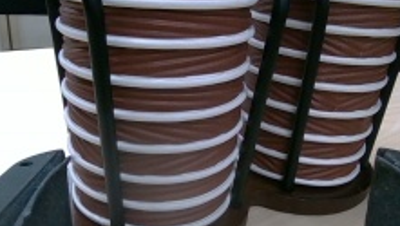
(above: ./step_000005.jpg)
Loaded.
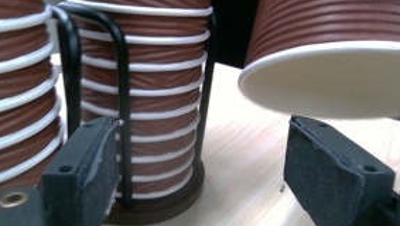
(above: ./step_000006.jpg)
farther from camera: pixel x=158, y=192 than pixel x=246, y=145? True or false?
false
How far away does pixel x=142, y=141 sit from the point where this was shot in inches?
7.1 in
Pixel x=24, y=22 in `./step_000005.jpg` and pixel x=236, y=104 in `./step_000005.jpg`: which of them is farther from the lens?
pixel x=24, y=22 in `./step_000005.jpg`
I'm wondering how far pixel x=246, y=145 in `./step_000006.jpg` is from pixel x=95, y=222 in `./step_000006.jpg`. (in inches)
9.4 in
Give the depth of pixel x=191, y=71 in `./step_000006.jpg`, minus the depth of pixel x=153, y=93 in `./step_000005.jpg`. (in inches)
1.2 in
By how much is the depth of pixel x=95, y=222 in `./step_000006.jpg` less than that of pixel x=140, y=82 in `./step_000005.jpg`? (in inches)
2.6 in
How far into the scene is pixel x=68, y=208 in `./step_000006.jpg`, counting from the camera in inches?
2.8 in
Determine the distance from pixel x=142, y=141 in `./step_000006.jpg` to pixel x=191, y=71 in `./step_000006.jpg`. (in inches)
2.0 in
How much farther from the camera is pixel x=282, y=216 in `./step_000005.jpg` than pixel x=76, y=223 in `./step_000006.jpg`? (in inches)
5.9 in
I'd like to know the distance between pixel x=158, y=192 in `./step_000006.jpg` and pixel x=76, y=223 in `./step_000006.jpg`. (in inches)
5.1 in
